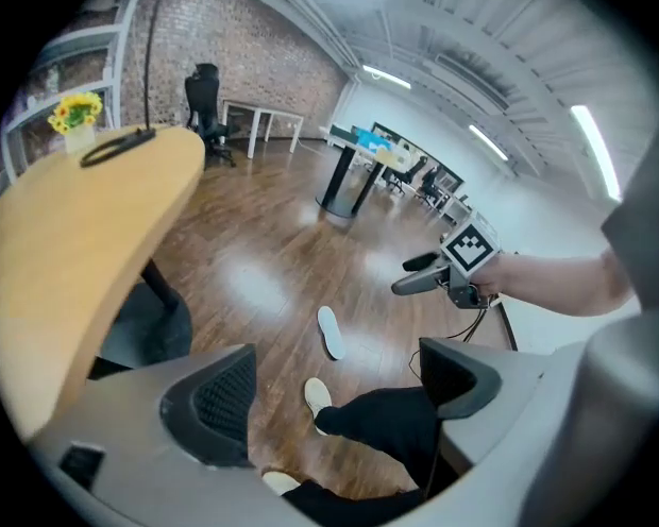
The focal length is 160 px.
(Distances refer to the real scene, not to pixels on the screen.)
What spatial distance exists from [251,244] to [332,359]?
0.94m

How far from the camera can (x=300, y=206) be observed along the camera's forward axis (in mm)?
1678

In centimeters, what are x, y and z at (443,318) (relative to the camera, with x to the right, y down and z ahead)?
(125.0, 60.2, 146.9)

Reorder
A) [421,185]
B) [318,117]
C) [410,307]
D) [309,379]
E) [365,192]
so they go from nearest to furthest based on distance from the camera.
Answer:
[309,379] → [410,307] → [365,192] → [318,117] → [421,185]

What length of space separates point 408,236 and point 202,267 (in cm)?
270.6

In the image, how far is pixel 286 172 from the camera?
7.001 ft

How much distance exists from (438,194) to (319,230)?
6799 millimetres

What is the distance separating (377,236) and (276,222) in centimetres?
124.8

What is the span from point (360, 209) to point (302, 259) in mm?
1491

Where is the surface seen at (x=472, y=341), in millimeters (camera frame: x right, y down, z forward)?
(1665, 915, 1364)

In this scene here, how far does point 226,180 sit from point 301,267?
4.480 ft

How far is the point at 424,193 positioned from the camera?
18.667 ft

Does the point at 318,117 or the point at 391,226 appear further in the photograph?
the point at 318,117

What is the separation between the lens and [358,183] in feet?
10.49

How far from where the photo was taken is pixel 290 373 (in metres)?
0.70

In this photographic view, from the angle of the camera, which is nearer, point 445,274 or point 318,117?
point 445,274

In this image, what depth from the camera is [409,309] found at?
4.398 ft

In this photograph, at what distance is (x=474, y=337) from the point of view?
4.676 ft

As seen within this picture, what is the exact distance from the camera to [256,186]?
161.1 centimetres

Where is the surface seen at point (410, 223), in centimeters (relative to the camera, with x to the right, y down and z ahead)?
(165.5, -82.1, 299.3)

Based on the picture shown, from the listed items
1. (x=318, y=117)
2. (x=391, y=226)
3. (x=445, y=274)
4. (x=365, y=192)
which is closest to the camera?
(x=445, y=274)

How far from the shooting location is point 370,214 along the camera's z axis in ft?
7.66
